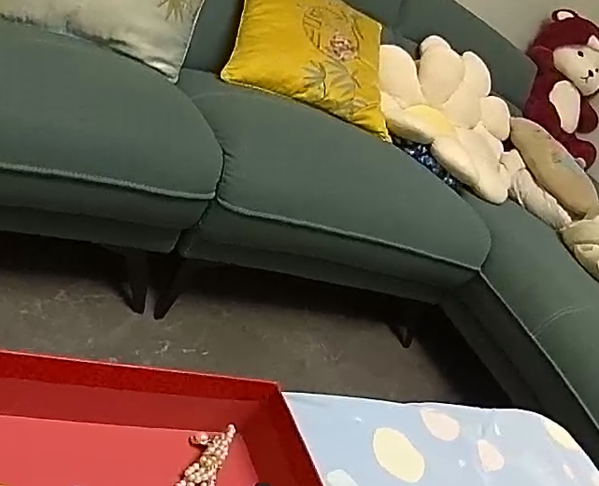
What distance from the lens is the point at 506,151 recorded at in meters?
1.88

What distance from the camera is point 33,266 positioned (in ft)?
3.33

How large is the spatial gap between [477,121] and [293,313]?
2.905 feet

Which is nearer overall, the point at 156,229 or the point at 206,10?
the point at 156,229

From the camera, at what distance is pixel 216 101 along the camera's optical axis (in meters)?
1.05

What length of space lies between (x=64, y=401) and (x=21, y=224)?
58.1cm

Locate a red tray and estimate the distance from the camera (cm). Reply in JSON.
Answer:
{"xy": [76, 380], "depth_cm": 28.4}

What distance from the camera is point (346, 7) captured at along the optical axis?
1.40 meters

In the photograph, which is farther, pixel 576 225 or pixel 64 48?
pixel 576 225

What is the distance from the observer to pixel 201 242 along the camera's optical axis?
0.98m

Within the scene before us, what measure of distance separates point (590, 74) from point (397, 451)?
208.3 cm

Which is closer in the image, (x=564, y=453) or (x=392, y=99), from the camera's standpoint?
(x=564, y=453)

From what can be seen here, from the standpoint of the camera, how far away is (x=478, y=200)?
4.749ft

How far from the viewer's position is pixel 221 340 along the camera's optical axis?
1110 mm

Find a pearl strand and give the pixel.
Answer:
(202, 473)

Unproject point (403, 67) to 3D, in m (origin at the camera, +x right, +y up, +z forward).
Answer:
(0.295, 0.483, 1.525)

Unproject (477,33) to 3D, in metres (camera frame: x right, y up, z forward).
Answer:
(0.626, 0.730, 1.836)

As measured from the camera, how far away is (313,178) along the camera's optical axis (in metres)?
1.00

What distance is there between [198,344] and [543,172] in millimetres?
1294
